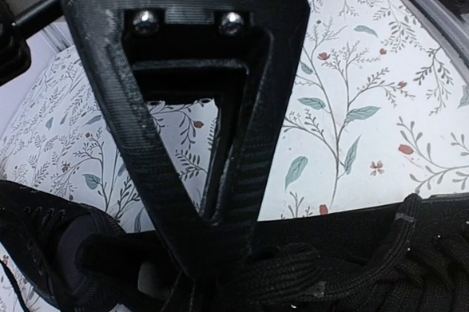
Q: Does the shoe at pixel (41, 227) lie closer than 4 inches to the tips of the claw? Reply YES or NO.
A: NO
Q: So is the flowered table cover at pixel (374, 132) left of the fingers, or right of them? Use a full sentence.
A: In the photo, the flowered table cover at pixel (374, 132) is found to the right of the gripper.
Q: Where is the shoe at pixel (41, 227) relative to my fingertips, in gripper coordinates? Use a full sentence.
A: Measured from the fingertips in gripper coordinates, the shoe at pixel (41, 227) lies 5.1 inches left, 2.3 inches down and 2.2 inches forward.
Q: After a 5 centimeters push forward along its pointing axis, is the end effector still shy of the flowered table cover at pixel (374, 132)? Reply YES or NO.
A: YES
